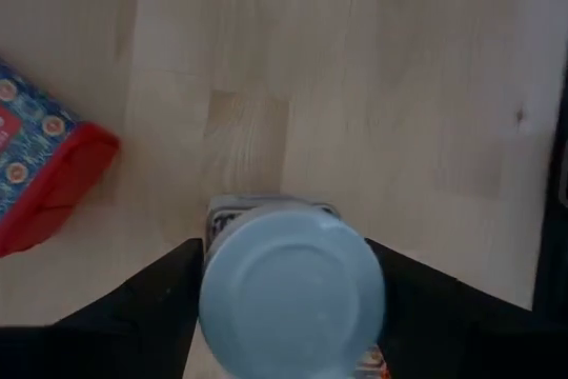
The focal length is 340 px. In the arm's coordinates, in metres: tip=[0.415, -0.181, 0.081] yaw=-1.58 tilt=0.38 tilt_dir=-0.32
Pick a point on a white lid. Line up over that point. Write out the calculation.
White lid: pixel (290, 290)
Spot straight below the gripper: (280, 252)
Gap right in the image ≈ -0.004 m
Gap up in the image ≈ -0.004 m
Image right, in the arm's axes = (cos(yaw), sin(yaw)) = (cos(-1.58), sin(-1.58)) = (-0.009, -1.000)
Image up, in the arm's axes = (-sin(yaw), cos(yaw)) = (1.000, -0.009)
Move = gap right · image right + gap up · image up = -0.004 · (-0.009, -1.000) + (-0.004) · (1.000, -0.009) = (-0.004, 0.004) m
Goal = tip + move = (0.415, -0.181) + (-0.004, 0.004) = (0.411, -0.177) m
Length of the move = √((-0.004)² + 0.004²) = 0.006 m
Lined up to begin with (within 0.02 m)? 0.006 < 0.02, so yes
